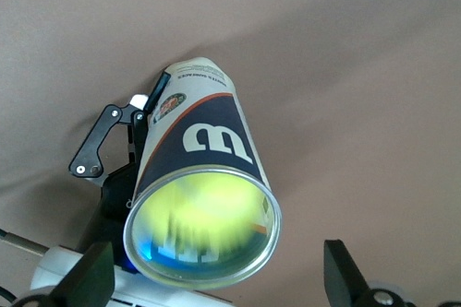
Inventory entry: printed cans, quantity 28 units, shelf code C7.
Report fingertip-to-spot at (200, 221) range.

1.9 cm, roughly.

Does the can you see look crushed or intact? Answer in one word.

Intact

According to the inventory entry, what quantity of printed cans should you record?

28 units

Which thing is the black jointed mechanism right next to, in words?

The black jointed mechanism is right next to the printed cylindrical can.

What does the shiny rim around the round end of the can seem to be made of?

Shiny metal

